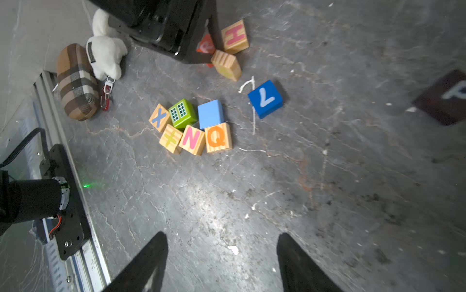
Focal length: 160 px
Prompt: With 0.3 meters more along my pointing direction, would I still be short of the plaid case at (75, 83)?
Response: no

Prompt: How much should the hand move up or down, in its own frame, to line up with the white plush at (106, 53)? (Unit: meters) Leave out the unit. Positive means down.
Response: -0.096

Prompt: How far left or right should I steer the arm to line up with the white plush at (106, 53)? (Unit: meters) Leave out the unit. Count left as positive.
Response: 0.200

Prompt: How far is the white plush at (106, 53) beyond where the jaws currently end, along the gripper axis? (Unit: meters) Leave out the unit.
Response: 0.243

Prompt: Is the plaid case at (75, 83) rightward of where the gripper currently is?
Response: no

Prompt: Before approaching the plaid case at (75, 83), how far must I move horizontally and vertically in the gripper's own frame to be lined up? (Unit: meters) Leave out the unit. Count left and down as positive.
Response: [0.267, -0.051]

